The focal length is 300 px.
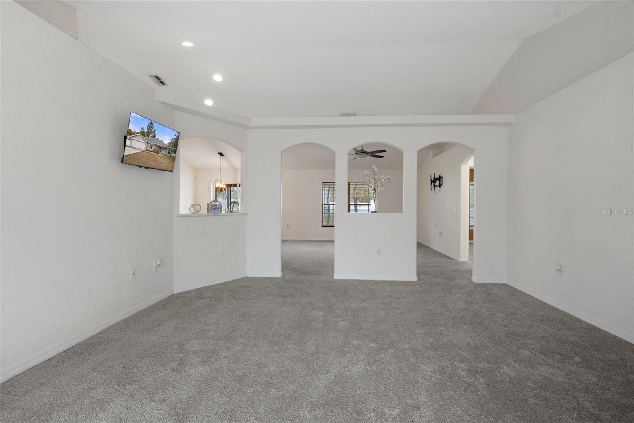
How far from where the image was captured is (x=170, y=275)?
4195 mm

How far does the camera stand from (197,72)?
4.78 metres

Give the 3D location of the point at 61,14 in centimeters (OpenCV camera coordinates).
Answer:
(-259, -200, 307)

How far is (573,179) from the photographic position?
139 inches

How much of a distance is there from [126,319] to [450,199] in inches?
276

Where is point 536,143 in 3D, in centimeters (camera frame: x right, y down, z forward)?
(303, -94, 418)

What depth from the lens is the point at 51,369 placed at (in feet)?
7.34

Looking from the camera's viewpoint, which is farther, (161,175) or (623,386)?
(161,175)

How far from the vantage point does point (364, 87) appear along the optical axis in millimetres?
5219

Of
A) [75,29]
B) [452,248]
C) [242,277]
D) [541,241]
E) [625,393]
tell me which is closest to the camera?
[625,393]

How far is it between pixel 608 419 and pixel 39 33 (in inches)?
183

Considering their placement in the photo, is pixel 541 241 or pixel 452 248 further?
pixel 452 248

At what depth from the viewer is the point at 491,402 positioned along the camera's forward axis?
1.90 metres

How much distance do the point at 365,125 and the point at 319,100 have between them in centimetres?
125

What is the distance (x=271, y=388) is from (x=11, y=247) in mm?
2083

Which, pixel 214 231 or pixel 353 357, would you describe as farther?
pixel 214 231

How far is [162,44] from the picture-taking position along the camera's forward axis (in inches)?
156

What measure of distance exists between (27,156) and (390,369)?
3157mm

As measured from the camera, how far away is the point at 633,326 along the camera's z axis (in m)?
2.80

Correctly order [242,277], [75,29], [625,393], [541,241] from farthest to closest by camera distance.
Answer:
[242,277]
[541,241]
[75,29]
[625,393]

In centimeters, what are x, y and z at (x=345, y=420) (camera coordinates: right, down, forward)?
(16, 119, 173)

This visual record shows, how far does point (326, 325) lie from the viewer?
124 inches

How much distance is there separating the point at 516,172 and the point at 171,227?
203 inches
